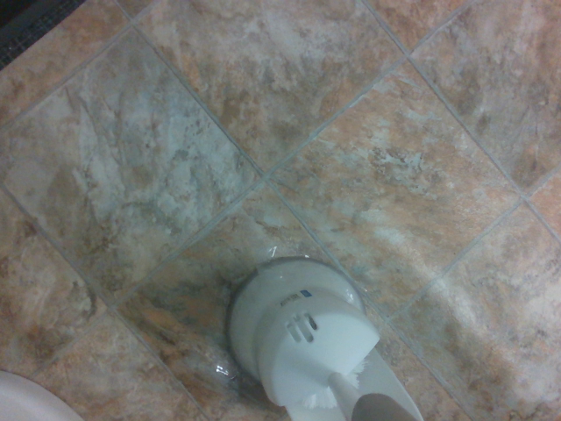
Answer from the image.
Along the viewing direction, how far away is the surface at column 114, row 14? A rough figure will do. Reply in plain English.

I'd say 0.53 m.

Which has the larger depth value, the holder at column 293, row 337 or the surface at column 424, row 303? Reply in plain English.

The more distant is the surface at column 424, row 303.

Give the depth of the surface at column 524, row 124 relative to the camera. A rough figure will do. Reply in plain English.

About 0.57 m from the camera.

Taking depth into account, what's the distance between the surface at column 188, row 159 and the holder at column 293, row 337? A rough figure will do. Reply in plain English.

Looks like 0.23 m.

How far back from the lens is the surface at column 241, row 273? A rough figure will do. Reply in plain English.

Its depth is about 0.54 m.

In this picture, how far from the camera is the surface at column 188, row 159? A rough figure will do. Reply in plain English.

0.54 m from the camera.

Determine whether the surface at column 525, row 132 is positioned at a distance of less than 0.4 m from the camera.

no

